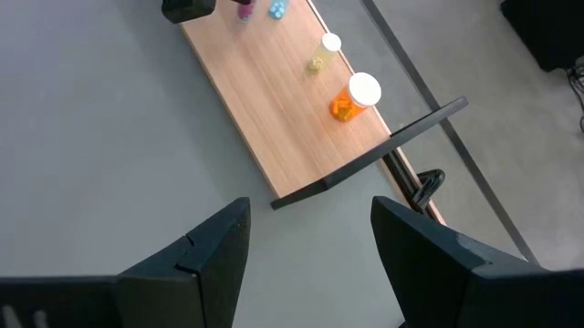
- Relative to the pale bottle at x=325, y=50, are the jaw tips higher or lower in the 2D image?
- Lower.
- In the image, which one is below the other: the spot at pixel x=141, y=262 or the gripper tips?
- The spot at pixel x=141, y=262.
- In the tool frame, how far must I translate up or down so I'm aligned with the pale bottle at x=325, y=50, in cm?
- Up 5.7 centimetres.
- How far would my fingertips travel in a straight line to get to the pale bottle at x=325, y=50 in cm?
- ~31.8 centimetres.
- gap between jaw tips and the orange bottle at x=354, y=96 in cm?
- ~27.9 centimetres.
